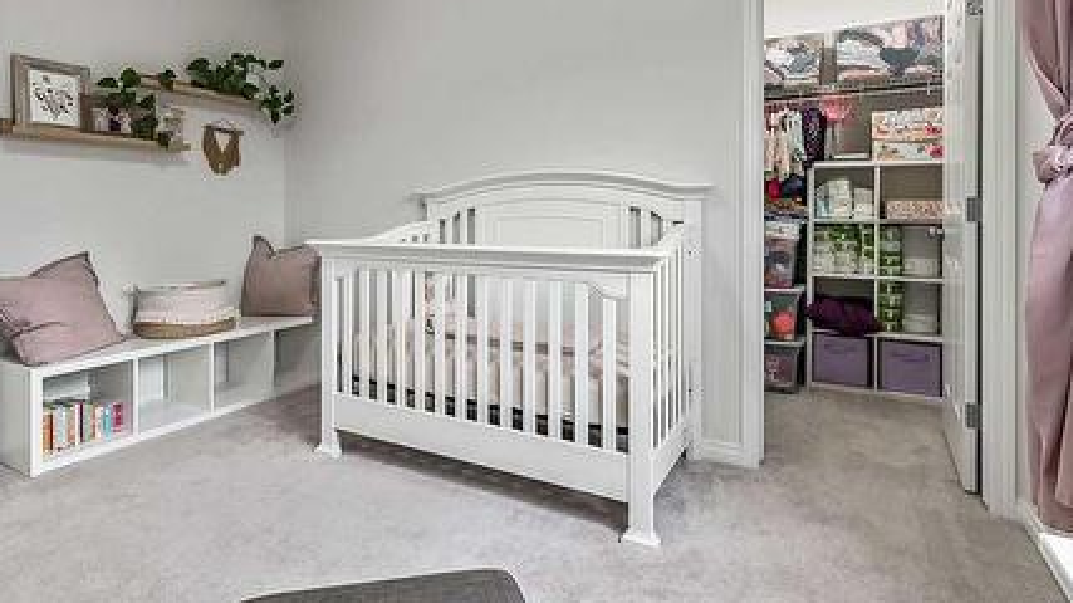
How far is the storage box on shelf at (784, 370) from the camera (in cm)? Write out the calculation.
Edges: (784, 341), (784, 392)
Real size ≈ 27.8 cm
Apparent size = 392 − 341 = 51 px
Focal length ≈ 600 px
Distance = focal length × real size / apparent size = 600 × 27.8 / 51 = 327.1 cm
